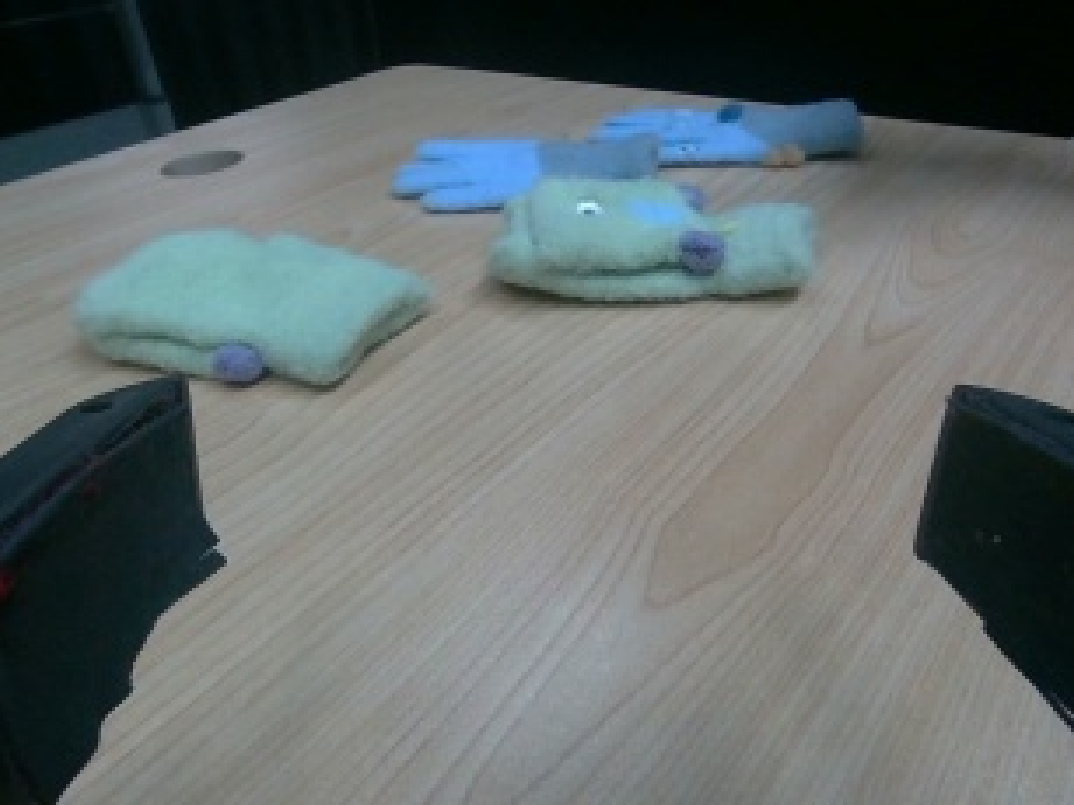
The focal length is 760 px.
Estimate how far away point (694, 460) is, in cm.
20.0
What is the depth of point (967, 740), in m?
0.133
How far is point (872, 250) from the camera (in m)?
0.292
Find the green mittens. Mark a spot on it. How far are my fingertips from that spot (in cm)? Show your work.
Where the fingertips would meet: pixel (554, 435), depth ≈ 11.4 cm
Green mittens: pixel (257, 302), depth ≈ 25.8 cm
Forward = object depth - fingertip depth = 25.8 - 11.4 = 14.4 cm
Right of the fingertips ≈ -8.9 cm
Down from the fingertips ≈ -3.6 cm
Total distance = √(forward² + right² + down²) = √(14.4² + (-8.9)² + (-3.6)²) = 17.3 cm
